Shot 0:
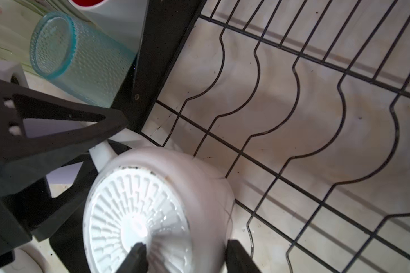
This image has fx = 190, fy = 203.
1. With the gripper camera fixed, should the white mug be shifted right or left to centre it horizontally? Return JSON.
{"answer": "right"}
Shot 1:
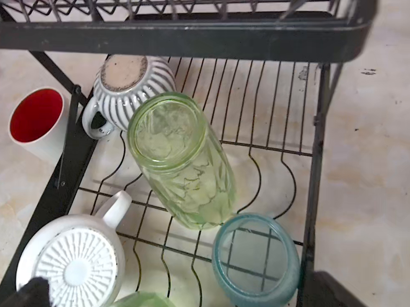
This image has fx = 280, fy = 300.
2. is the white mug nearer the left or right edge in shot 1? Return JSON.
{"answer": "left"}
